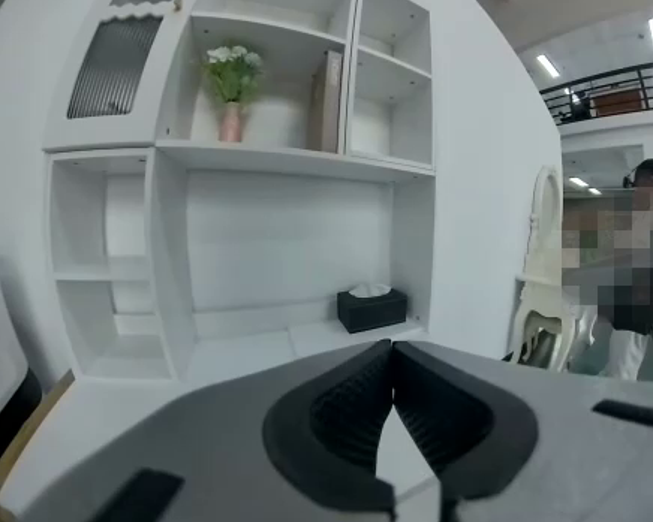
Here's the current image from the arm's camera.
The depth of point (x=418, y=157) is 61.0 cm.
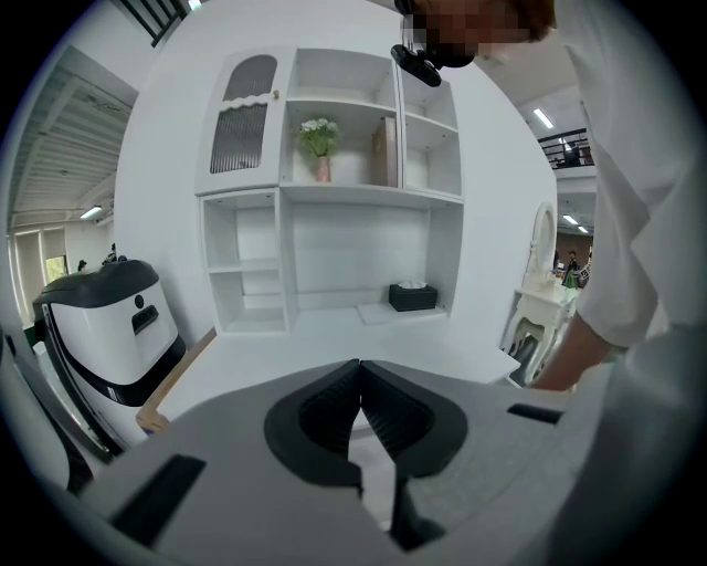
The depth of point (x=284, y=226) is 53.5 cm.
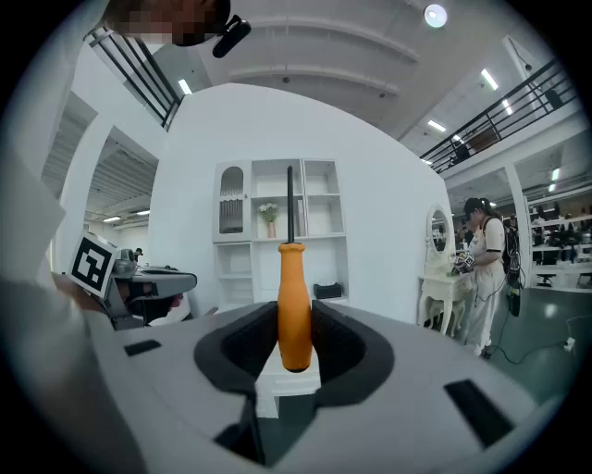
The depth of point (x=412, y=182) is 137.1 cm.
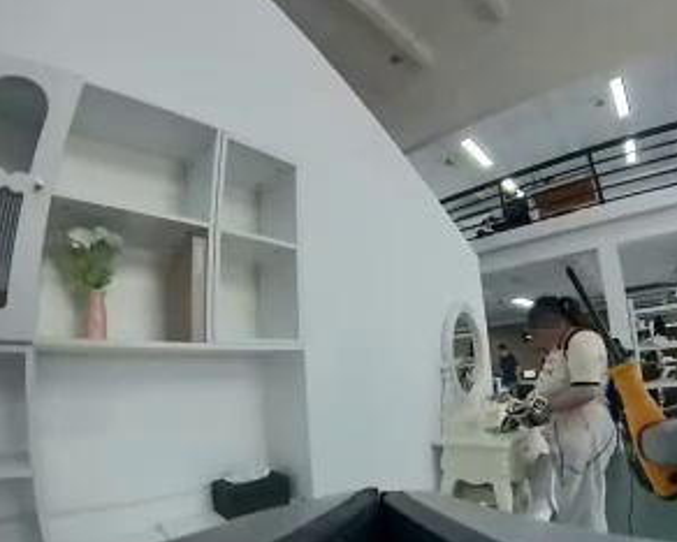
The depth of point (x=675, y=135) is 322.3 cm.
